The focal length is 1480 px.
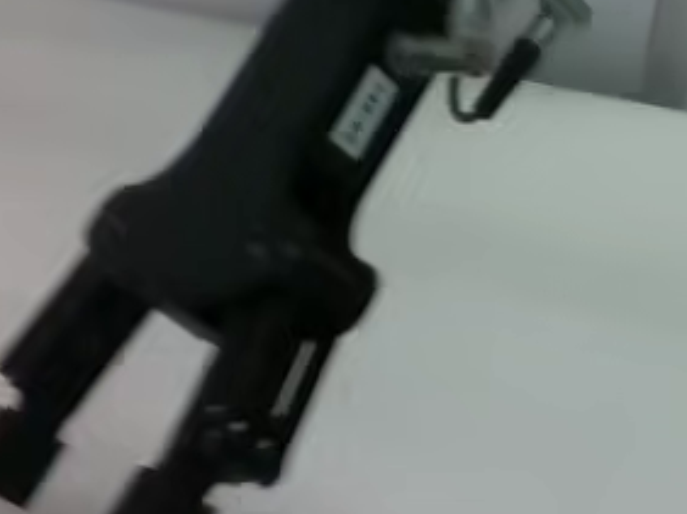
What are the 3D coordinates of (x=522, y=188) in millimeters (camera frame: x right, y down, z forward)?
(78, -30, 648)

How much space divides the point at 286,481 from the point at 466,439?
6.2 cm

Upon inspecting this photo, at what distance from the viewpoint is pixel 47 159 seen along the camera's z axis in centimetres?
62.6

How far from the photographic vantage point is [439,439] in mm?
472

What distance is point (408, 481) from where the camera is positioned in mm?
451

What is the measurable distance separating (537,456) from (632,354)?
8.0cm

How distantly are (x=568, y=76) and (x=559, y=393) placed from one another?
33.9 centimetres

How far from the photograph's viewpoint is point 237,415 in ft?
1.051

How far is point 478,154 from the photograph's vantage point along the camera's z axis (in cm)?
67.9

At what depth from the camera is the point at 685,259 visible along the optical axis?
60.3 centimetres

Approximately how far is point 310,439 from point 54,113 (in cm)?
26.2

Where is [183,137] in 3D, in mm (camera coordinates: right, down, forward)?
(-70, -53, 661)

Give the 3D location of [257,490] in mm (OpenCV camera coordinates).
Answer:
(-25, 68, 441)

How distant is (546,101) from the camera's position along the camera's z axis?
0.750 m

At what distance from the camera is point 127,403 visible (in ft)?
1.556

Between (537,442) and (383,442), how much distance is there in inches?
1.96

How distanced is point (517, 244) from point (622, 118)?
17.1 cm

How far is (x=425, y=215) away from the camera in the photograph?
61.6 centimetres
